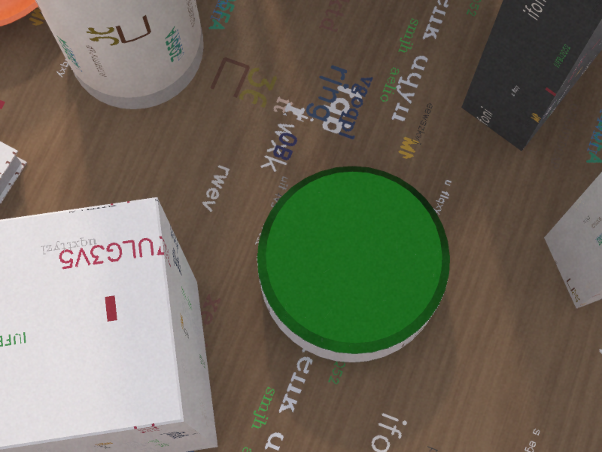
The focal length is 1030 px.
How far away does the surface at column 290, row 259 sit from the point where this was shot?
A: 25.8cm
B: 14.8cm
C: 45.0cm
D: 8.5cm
C
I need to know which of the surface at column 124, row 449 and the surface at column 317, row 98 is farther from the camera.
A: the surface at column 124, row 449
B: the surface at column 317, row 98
B
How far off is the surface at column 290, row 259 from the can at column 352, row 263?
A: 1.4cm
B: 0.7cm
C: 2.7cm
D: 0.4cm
C
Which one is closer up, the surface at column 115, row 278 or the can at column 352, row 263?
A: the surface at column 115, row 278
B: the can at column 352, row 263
A
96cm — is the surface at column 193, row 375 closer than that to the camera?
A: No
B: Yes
B
